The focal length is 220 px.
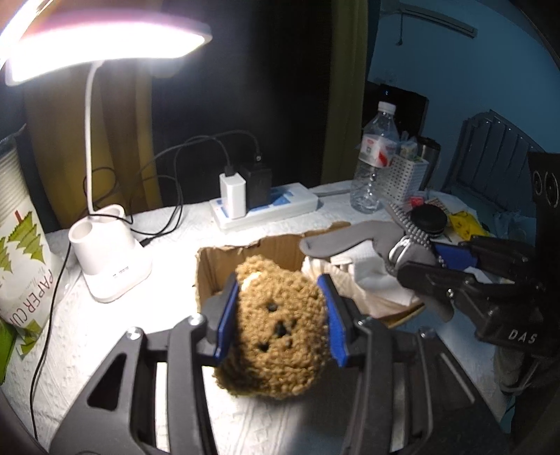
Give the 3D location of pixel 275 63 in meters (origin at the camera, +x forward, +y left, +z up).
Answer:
(0.600, 0.010, 0.575)

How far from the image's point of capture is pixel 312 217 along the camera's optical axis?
15.16 inches

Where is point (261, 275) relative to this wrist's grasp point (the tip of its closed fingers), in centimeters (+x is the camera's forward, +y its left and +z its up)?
(-2.3, 0.8, 1.0)

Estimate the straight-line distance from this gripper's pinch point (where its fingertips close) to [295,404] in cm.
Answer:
12.9

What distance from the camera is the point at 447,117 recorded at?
1303mm

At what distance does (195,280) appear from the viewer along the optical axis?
0.552 ft

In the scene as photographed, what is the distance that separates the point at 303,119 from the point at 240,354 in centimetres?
88.1

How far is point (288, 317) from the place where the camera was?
91 millimetres

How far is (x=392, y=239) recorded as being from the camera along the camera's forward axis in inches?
5.45

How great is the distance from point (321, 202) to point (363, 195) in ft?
0.29

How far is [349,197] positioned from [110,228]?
454 mm

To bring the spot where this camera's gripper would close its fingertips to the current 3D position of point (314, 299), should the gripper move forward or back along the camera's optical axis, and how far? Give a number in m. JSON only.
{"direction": "back", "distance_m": 0.028}

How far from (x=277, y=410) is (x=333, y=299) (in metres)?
0.14

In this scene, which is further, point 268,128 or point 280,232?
point 268,128

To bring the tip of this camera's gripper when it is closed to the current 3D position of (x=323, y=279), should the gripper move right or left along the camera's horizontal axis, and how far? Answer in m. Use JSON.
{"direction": "right", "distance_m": 0.025}

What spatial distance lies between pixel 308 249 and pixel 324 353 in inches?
3.41

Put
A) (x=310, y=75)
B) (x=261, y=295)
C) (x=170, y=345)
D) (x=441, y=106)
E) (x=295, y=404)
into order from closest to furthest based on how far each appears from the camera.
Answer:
(x=170, y=345) → (x=261, y=295) → (x=295, y=404) → (x=310, y=75) → (x=441, y=106)

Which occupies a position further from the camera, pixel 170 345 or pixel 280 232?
pixel 280 232

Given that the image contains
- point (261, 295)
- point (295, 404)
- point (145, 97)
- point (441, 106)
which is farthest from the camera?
point (441, 106)

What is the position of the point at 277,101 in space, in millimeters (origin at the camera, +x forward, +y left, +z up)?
(686, 4, 453)

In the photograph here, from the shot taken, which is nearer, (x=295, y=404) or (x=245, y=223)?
(x=295, y=404)

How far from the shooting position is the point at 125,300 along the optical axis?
20.2 centimetres

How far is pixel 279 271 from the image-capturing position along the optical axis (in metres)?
0.11

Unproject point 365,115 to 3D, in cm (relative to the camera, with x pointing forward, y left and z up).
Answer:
(142.1, -68.1, 86.7)

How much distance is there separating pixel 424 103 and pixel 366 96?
0.51 m

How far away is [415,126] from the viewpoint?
4.413ft

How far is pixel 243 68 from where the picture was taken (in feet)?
1.81
